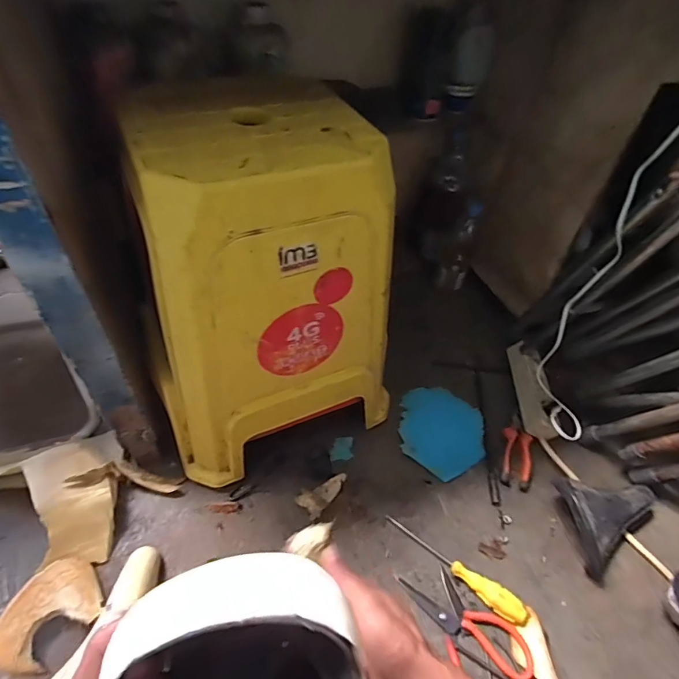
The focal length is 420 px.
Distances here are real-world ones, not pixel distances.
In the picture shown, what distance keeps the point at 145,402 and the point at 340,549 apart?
1.194ft

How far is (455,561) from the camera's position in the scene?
0.622m

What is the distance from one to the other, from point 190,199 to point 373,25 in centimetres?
65.6

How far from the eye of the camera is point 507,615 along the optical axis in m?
0.585

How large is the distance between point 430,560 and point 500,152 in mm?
753

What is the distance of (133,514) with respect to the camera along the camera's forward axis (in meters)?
0.645

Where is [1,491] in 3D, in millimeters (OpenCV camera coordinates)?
(-499, 224, 626)

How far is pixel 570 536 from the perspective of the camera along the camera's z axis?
66.7 cm

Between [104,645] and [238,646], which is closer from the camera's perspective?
[104,645]

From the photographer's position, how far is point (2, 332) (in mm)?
904

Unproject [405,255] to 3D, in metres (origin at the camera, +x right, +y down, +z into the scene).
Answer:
(0.162, -0.208, 1.047)

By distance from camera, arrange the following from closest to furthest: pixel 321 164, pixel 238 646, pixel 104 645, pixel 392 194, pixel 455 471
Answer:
pixel 104 645 < pixel 238 646 < pixel 321 164 < pixel 392 194 < pixel 455 471

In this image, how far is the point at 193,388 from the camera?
534 mm

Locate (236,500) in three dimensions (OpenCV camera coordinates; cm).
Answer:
(-16.2, 25.4, 66.8)

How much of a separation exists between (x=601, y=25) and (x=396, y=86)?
37.1 cm

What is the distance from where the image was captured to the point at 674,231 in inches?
21.17

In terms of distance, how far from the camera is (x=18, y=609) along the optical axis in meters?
0.517

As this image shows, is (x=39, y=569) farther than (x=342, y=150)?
Yes

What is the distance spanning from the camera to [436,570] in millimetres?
623

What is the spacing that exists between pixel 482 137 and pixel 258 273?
65.7cm

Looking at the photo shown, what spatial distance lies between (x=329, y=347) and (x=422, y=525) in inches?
12.71

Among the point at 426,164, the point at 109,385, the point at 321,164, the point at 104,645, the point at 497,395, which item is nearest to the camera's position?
the point at 104,645

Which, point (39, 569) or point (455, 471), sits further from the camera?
point (455, 471)
